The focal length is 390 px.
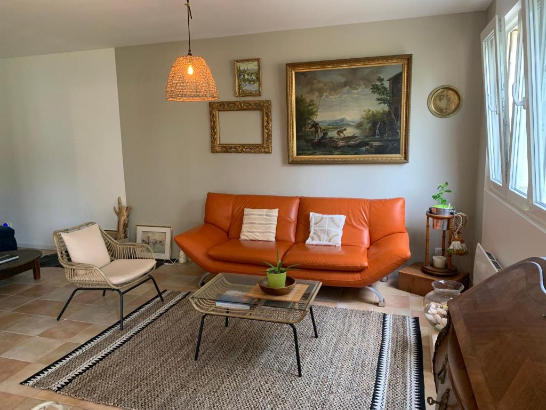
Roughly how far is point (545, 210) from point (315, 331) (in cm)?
172

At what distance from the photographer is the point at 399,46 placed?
393 centimetres

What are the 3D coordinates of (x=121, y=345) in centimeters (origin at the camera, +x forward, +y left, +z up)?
(293, 115, -106)

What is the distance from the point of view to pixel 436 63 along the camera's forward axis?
3.86 m

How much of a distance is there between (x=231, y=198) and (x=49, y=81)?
120 inches

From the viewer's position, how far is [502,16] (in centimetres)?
286

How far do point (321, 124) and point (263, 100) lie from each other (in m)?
0.72

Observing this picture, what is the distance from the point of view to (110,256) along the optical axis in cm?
394

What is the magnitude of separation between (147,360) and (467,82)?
148 inches

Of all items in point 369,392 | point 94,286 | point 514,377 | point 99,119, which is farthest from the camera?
point 99,119

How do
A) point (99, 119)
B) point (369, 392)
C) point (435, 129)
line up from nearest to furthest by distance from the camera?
point (369, 392) < point (435, 129) < point (99, 119)

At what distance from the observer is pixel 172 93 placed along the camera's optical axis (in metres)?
3.02

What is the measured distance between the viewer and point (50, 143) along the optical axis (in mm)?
5367

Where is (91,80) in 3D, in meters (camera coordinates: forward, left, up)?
(5.01, 2.33, 1.60)

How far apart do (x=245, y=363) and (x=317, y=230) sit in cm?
169

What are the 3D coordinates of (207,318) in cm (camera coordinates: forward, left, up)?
(333, 56, -98)

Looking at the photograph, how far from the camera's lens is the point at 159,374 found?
2.55m

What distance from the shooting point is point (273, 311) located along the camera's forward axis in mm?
2568

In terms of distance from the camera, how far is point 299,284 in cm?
295

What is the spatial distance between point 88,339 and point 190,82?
2.15m

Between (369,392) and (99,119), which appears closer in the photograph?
(369,392)

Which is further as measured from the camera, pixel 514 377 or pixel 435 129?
pixel 435 129

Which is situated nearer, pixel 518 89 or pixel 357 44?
pixel 518 89
